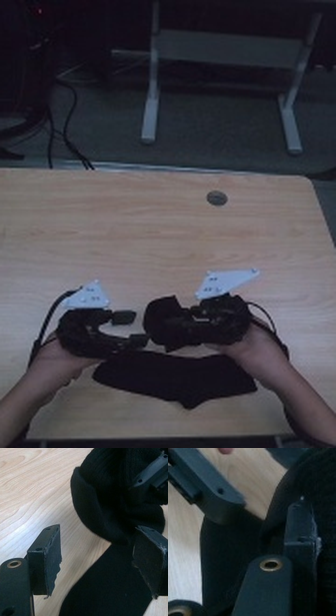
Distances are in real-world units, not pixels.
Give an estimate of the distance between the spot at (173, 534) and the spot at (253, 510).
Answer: 0.072 m
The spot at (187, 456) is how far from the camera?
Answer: 0.130 m
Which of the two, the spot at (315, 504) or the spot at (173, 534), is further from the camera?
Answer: the spot at (173, 534)
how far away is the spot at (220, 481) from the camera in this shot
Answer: 0.126 m
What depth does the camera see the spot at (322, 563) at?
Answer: 0.082 m
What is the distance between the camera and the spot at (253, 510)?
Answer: 0.242 m
